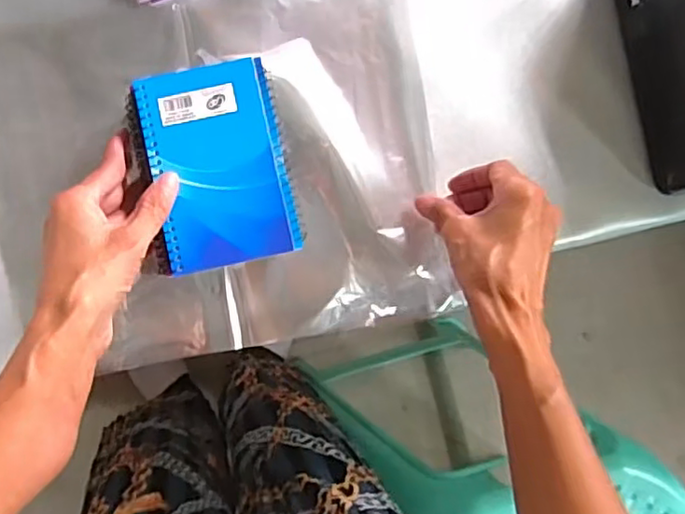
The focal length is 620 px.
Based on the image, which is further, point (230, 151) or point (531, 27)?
point (531, 27)

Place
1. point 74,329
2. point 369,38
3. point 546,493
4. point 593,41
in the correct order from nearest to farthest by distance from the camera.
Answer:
point 74,329
point 546,493
point 369,38
point 593,41

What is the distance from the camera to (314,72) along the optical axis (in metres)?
0.473

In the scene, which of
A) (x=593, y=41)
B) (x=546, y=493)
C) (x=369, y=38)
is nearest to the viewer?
(x=546, y=493)

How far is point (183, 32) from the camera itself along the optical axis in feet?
1.446

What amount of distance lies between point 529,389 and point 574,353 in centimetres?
133.4

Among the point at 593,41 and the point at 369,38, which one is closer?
the point at 369,38

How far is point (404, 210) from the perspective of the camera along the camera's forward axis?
49.8 cm

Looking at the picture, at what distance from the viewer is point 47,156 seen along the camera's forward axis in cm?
42.0

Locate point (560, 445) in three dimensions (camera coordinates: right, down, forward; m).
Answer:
(0.109, 0.097, 0.385)

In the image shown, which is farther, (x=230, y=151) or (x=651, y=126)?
(x=651, y=126)

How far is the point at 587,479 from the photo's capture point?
0.383 m

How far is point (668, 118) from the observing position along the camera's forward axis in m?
0.532

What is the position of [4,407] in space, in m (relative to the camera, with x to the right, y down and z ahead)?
(-0.169, 0.075, 0.294)

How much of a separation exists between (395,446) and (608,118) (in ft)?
1.837

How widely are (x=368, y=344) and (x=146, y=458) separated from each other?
2.146 ft

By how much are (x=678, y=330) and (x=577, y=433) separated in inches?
56.01

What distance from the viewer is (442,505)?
838 millimetres

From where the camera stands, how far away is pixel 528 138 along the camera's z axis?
0.531 m

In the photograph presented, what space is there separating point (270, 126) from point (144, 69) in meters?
0.118

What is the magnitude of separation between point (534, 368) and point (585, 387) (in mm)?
1351

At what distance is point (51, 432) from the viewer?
30.9 centimetres

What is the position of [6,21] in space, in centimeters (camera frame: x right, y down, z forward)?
(-24.9, -17.4, 40.2)
